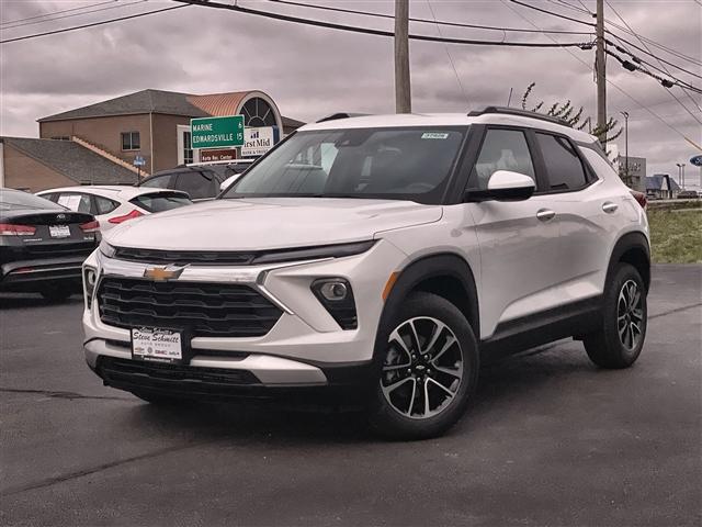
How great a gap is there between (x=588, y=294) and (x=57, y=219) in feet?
24.0

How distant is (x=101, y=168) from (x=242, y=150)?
27208 millimetres

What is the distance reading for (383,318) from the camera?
482 cm

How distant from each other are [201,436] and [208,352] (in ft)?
2.49

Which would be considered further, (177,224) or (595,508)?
(177,224)

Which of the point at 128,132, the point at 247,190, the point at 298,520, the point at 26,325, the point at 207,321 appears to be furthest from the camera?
the point at 128,132

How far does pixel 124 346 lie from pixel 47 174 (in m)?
61.6

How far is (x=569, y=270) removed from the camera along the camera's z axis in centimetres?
651

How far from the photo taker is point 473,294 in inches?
216

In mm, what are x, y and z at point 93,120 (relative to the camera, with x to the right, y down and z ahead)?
(-18742, -10430, 70750)

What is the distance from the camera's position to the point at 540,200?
20.6ft

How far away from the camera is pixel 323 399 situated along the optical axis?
4.80 meters

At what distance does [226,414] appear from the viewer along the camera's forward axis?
5883mm

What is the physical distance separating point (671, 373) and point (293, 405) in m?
3.44

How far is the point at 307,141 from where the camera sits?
665 cm

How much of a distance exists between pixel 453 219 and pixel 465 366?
82 cm

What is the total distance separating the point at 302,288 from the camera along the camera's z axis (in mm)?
4691

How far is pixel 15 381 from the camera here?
715cm

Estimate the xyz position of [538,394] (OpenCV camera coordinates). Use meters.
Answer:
(1.24, 0.87, 6.45)

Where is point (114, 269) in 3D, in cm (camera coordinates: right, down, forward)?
(-126, 3, 516)

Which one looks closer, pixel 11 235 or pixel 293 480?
pixel 293 480

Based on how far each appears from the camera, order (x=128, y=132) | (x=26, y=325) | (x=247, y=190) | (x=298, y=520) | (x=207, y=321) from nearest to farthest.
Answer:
(x=298, y=520) → (x=207, y=321) → (x=247, y=190) → (x=26, y=325) → (x=128, y=132)

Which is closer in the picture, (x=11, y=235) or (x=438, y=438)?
(x=438, y=438)
